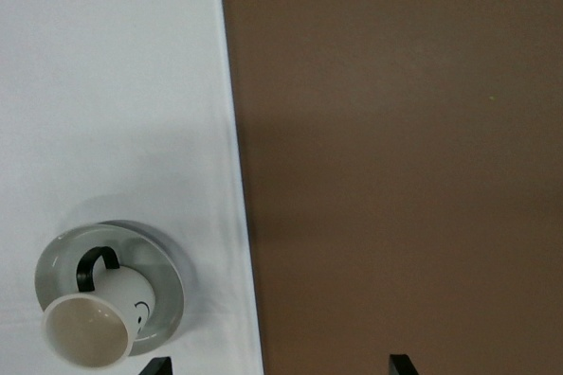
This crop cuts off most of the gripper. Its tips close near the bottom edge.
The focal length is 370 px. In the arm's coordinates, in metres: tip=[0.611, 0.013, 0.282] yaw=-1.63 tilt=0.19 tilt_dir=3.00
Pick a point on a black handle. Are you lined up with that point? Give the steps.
Black handle: pixel (101, 251)
Where the gripper would land: (297, 207)
Gap right in the image ≈ -0.222 m
Gap up in the image ≈ -0.040 m
Image right, in the arm's axes = (cos(yaw), sin(yaw)) = (cos(-1.63), sin(-1.63)) = (-0.059, -0.998)
Image up, in the arm's axes = (-sin(yaw), cos(yaw)) = (0.998, -0.059)
Move = gap right · image right + gap up · image up = -0.222 · (-0.059, -0.998) + (-0.040) · (0.998, -0.059) = (-0.027, 0.224) m
Target = tip + move = (0.611, 0.013) + (-0.027, 0.224) = (0.584, 0.237) m
Distance to move = √((-0.027)² + 0.224²) = 0.226 m
Lined up (within 0.02 m)? 0.226 ≥ 0.02, so no
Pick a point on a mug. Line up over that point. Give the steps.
Mug: pixel (91, 326)
Where the gripper would land: (297, 207)
Gap right in the image ≈ -0.249 m
Gap up in the image ≈ -0.135 m
Image right, in the arm's axes = (cos(yaw), sin(yaw)) = (cos(-1.63), sin(-1.63)) = (-0.059, -0.998)
Image up, in the arm's axes = (-sin(yaw), cos(yaw)) = (0.998, -0.059)
Move = gap right · image right + gap up · image up = -0.249 · (-0.059, -0.998) + (-0.135) · (0.998, -0.059) = (-0.120, 0.256) m
Target = tip + move = (0.611, 0.013) + (-0.120, 0.256) = (0.491, 0.269) m
Distance to move = √((-0.120)² + 0.256²) = 0.283 m
Lined up to begin with (within 0.02 m)? 0.283 ≥ 0.02, so no
